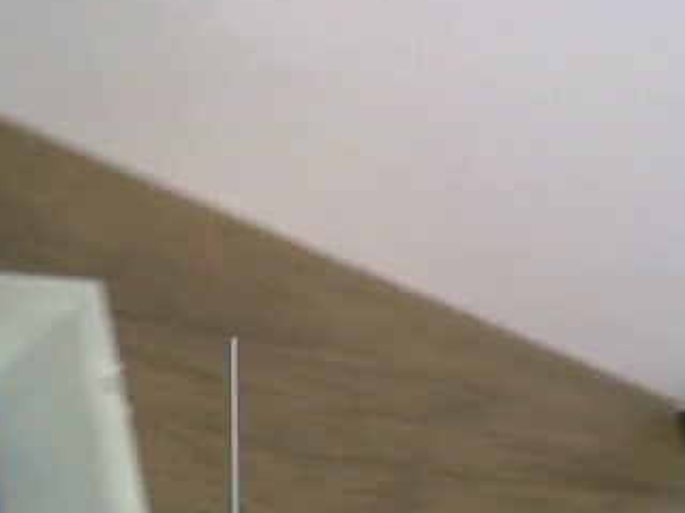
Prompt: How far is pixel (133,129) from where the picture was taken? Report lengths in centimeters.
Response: 39.0

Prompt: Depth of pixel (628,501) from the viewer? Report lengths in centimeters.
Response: 61.3

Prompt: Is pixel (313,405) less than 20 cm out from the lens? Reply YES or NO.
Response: NO.

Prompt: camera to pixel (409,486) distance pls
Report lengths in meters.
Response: 0.452

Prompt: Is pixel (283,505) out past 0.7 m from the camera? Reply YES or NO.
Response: NO.

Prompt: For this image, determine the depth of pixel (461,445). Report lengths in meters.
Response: 0.502

